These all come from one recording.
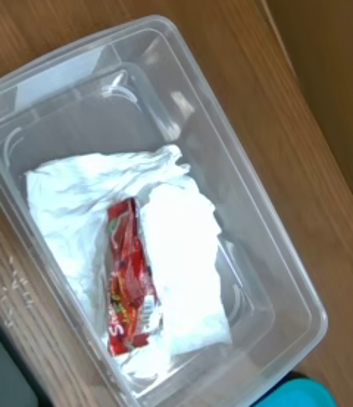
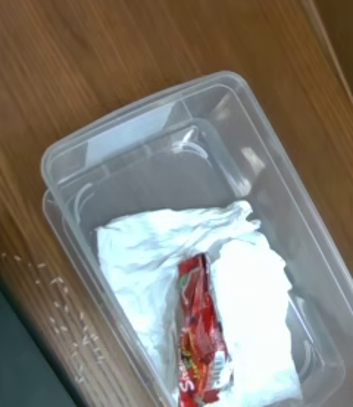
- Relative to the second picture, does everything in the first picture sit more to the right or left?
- left
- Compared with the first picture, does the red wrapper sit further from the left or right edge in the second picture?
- left
